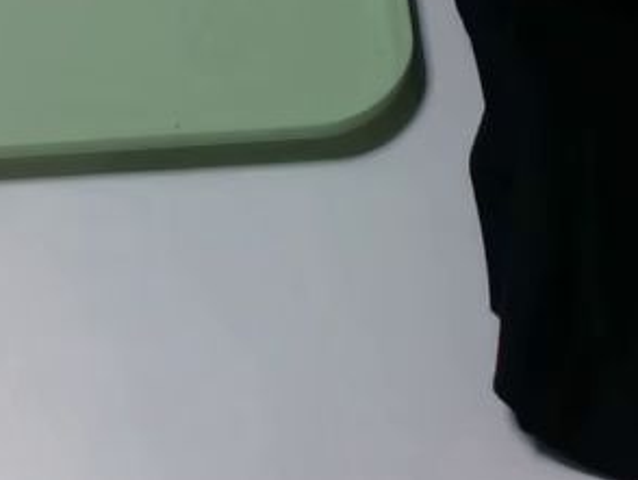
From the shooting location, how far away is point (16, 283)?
0.387m

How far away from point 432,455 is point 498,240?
0.067 metres

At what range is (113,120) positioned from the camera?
0.409 m

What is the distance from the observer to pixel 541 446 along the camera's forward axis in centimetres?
36.7

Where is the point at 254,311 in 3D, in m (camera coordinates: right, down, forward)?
(-0.019, 0.021, 0.383)

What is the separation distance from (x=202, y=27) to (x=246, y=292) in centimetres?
9.4

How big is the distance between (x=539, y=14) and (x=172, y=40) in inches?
4.59

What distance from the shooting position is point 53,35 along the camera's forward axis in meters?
0.423

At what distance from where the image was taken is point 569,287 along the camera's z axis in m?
0.375

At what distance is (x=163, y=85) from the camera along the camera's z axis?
1.360 feet

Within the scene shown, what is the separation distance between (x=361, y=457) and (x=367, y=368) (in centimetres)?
2.6

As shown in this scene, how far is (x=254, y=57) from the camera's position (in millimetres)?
419

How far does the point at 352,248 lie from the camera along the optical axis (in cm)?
39.3

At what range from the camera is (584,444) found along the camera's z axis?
1.194 feet

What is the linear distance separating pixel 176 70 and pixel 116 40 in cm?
2.3

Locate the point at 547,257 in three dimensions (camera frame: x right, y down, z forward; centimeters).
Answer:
(6.4, 0.5, 37.2)

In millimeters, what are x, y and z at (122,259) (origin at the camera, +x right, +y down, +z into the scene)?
(-58, 6, 390)

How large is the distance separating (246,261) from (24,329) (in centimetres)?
6.7
